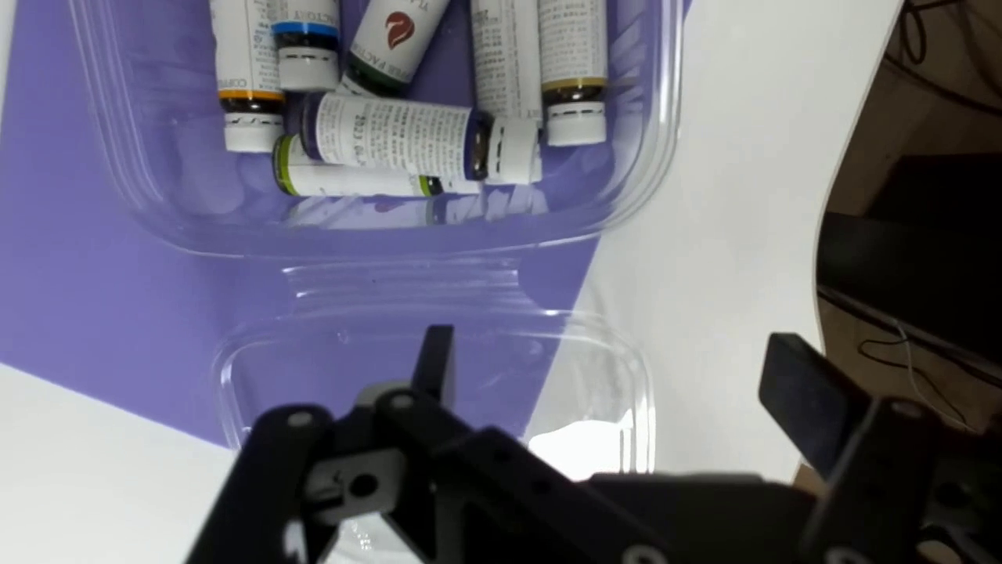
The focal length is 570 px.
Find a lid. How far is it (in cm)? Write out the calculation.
Position in the image: (575, 120)
Edge pixels: (546, 125), (606, 122)
Span in pixels = √((606 − 546)² + (125 − 122)²) = 60 px
Real span ≈ 2.2 cm
Depth = focal length × real span / span in pixels = 570 × 2.2 / 60 = 20.9 cm
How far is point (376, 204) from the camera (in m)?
0.242
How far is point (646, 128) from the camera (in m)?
0.226
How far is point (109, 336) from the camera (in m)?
0.270
